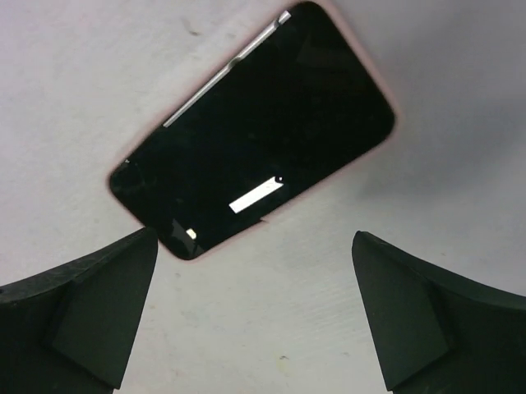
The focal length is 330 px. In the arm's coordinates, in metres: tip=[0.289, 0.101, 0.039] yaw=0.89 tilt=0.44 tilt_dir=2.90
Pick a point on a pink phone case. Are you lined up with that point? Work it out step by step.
Pink phone case: pixel (380, 146)
Going straight down, the gripper lands at: (267, 203)
Gap right in the image ≈ 0.054 m
Gap up in the image ≈ 0.035 m
Image right, in the arm's axes = (cos(yaw), sin(yaw)) = (cos(0.89), sin(0.89)) = (0.629, 0.777)
Image up, in the arm's axes = (-sin(yaw), cos(yaw)) = (-0.777, 0.629)
Move = gap right × image right + gap up × image up = 0.054 × (0.629, 0.777) + 0.035 × (-0.777, 0.629) = (0.007, 0.064) m
Goal = tip + move = (0.289, 0.101) + (0.007, 0.064) = (0.296, 0.165) m
Distance to move = √(0.007² + 0.064²) = 0.064 m
Lined up (within 0.02 m)? 0.064 ≥ 0.02, so no
